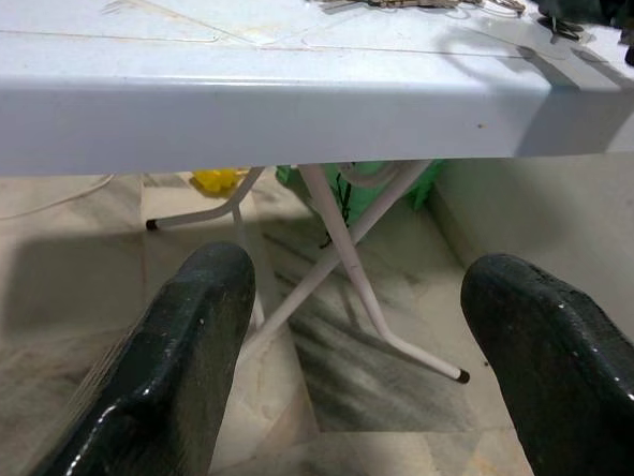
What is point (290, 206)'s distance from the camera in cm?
120.8

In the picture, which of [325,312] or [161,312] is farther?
[325,312]

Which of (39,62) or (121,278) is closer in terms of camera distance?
(39,62)

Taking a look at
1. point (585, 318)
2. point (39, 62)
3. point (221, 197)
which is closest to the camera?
point (585, 318)

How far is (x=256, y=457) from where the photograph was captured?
78.0 centimetres

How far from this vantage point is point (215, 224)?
1.12 metres

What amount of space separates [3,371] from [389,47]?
93.3cm

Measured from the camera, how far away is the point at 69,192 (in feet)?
3.68

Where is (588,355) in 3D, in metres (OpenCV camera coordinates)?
(0.039, 0.017, 0.062)

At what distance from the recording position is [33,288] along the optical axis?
0.92m

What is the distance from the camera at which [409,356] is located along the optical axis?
37.13 inches

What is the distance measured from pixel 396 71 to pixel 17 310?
3.195 feet

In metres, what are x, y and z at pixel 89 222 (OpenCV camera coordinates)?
(-0.551, -0.038, 1.064)

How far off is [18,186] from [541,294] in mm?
1319

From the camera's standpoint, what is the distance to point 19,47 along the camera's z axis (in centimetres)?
15.6

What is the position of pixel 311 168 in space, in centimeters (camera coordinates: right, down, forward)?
(-0.6, -7.6, 47.6)

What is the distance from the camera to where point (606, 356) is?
0.198 ft

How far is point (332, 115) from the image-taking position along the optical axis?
19.0 cm

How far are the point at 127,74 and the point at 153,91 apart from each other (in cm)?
1.0

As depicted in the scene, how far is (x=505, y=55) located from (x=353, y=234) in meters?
0.41

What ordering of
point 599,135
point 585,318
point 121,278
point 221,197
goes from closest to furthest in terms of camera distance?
point 585,318 → point 599,135 → point 121,278 → point 221,197

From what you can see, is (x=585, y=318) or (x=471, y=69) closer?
(x=585, y=318)

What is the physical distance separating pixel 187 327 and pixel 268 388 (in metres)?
0.84
